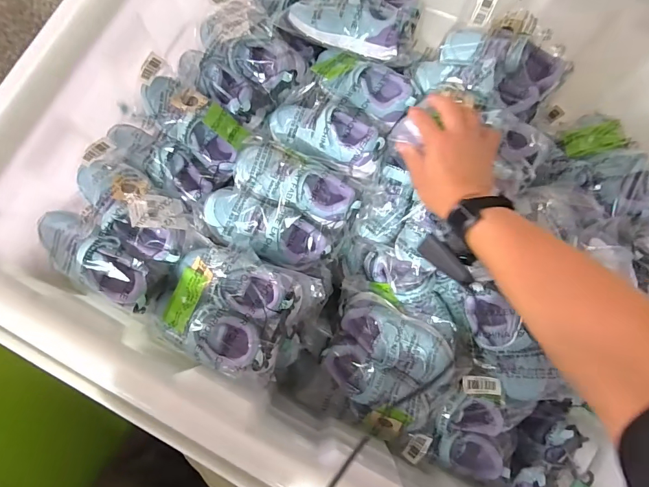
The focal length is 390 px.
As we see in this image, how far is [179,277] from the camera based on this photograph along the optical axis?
0.523 meters

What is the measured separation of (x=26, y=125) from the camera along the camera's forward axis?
1.543 ft

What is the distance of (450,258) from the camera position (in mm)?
441

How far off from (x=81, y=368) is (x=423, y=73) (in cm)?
58.7

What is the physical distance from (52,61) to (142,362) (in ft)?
1.264

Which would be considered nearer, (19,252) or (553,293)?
(553,293)

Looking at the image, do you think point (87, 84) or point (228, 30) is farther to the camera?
point (228, 30)

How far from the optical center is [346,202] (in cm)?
54.6

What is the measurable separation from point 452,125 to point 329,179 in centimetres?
16.5

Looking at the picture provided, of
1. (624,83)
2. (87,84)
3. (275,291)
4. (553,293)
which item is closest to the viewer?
(553,293)

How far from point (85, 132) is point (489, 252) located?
0.536m

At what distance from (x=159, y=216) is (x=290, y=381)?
31.8 cm

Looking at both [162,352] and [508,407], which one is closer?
[162,352]

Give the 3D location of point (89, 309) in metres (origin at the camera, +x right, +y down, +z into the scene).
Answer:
(-0.292, 0.082, 0.466)

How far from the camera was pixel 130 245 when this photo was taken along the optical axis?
0.491 meters

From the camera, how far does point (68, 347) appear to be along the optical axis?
1.308 ft

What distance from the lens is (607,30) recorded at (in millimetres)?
578

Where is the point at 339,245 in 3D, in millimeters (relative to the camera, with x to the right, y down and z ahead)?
(21, 5, 581)

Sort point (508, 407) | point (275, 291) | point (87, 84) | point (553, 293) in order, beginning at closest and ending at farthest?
1. point (553, 293)
2. point (275, 291)
3. point (87, 84)
4. point (508, 407)

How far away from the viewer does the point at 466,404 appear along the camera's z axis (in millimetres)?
564

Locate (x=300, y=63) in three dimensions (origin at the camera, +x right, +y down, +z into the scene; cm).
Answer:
(-3.8, -27.5, 61.5)

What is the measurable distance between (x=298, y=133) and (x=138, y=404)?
41.7cm

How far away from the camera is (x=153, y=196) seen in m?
0.526
